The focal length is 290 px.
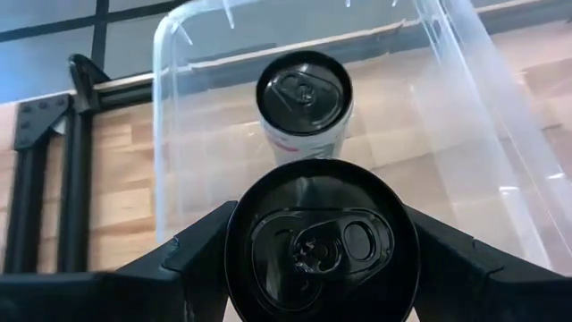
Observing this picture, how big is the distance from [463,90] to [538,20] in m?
0.139

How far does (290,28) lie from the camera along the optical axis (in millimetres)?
368

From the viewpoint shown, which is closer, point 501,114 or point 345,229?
point 345,229

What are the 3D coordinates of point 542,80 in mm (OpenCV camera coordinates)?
(292, -95, 329)

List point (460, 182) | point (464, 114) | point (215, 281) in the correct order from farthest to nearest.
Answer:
point (464, 114)
point (460, 182)
point (215, 281)

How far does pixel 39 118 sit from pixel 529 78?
56.9cm

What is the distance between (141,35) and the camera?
1535 millimetres

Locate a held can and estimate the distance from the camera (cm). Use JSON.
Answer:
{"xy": [322, 246], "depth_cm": 8.1}

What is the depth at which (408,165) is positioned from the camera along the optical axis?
0.311 metres

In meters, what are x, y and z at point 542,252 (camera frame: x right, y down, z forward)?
(0.243, 0.085, 0.275)

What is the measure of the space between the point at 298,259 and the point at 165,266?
0.035m

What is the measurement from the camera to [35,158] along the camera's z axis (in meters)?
0.326

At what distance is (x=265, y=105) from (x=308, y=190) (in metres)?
0.086

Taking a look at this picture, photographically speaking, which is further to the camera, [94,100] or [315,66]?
[94,100]

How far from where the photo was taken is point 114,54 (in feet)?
4.957

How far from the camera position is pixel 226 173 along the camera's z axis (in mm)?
322

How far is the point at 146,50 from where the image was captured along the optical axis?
1.500 metres

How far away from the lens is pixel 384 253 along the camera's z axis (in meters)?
0.079
